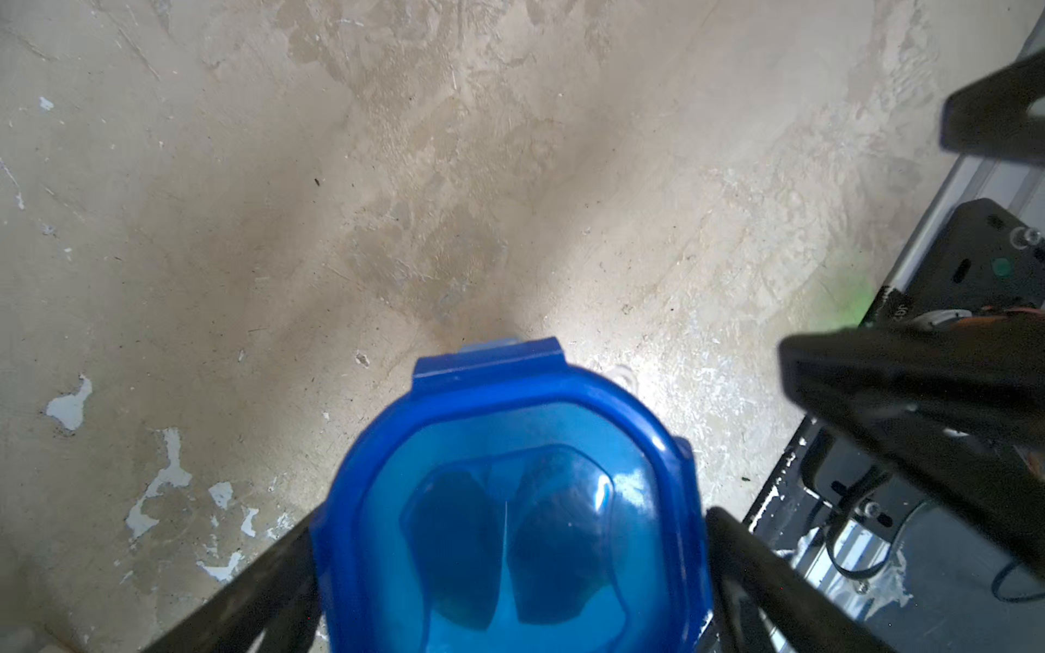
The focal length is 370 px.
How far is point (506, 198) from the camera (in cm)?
22.2
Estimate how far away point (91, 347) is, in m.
0.21
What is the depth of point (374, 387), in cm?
22.1
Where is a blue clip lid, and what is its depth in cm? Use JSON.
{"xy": [509, 522], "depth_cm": 7.8}
